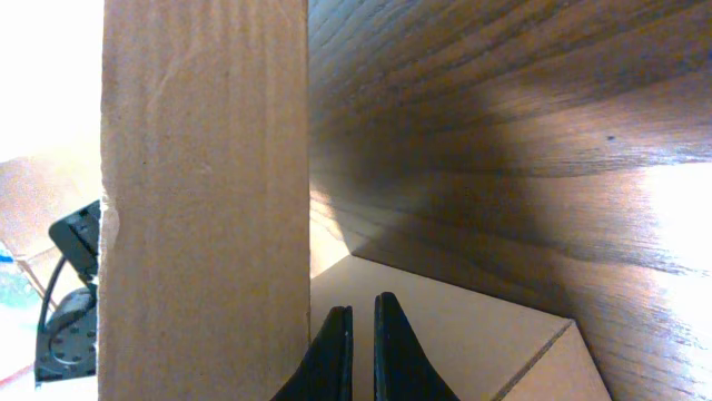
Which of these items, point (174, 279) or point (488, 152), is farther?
point (488, 152)

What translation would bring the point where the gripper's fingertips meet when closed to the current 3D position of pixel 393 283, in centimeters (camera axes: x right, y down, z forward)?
(2.2, 1.1, 10.0)

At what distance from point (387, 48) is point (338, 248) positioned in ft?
0.68

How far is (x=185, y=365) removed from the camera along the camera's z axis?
8.9cm

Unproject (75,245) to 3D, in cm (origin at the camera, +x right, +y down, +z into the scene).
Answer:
(-25.1, 4.2, 32.3)

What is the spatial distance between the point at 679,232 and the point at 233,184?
100 mm

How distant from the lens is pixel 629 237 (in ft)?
0.28

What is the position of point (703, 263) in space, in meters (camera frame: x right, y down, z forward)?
(0.072, 0.013, 0.074)

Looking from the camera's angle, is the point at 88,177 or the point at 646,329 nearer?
the point at 646,329

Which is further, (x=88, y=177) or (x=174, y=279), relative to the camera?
(x=88, y=177)

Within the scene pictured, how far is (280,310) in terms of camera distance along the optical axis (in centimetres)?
9.6

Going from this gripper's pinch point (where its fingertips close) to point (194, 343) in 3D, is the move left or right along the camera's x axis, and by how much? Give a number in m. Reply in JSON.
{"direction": "left", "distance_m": 0.039}

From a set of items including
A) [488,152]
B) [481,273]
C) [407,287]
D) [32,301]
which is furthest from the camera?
[32,301]

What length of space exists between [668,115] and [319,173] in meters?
0.20

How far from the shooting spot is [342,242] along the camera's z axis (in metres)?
0.29

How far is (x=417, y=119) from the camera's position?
127mm

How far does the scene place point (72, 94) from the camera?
0.70m

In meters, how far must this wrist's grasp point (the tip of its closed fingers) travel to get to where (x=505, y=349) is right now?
0.06

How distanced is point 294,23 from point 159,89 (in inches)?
1.54

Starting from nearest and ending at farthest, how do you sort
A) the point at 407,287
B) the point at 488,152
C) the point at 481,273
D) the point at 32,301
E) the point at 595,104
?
the point at 595,104, the point at 488,152, the point at 481,273, the point at 407,287, the point at 32,301

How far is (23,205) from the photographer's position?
80.4 centimetres

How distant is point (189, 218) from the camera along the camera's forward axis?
8.8 cm

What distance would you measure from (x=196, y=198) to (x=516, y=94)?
8.3 cm

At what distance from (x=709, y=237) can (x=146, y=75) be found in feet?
0.41

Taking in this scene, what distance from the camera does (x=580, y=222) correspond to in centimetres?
9.3

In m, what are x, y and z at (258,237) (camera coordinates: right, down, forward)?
(-0.025, 0.010, 0.094)

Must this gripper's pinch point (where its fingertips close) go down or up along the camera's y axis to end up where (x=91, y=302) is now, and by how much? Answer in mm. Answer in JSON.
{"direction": "down", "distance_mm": 59}
